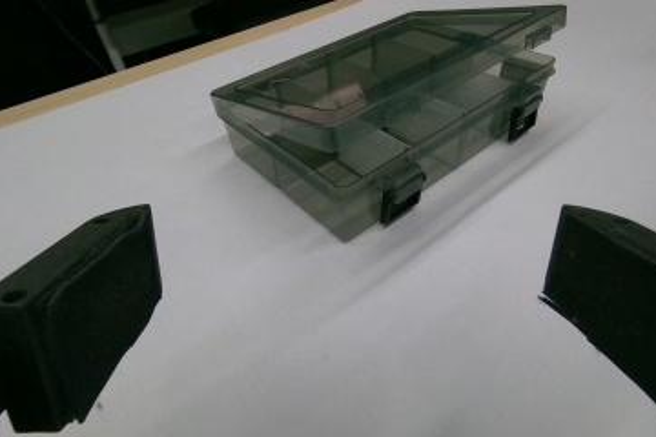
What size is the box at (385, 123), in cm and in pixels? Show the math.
Actual span ≈ 21.2 cm
Opposite edges: (262, 172), (551, 58)
Span in the image = √((551 - 262)² + (172 - 58)²) = 311 px
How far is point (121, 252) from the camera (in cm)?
7.8
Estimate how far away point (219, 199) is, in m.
0.26
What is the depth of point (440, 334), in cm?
17.7
